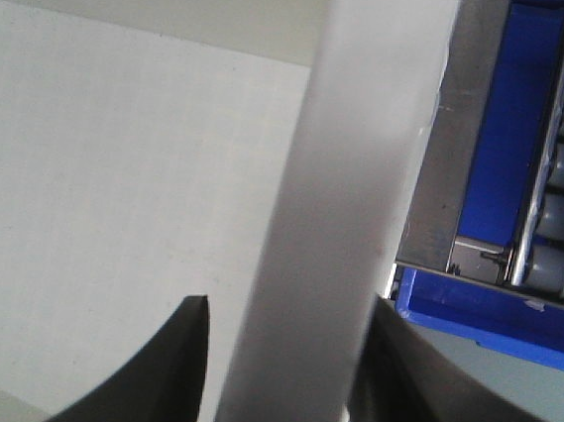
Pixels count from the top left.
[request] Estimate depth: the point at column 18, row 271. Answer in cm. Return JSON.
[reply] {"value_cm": 33.9}
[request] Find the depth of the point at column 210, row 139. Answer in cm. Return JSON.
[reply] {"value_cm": 29.4}
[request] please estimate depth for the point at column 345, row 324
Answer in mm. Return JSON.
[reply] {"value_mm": 85}
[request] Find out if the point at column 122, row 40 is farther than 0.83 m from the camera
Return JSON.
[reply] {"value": false}
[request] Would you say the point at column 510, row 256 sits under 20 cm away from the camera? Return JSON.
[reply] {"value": false}
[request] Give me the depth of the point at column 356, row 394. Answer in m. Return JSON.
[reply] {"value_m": 0.108}
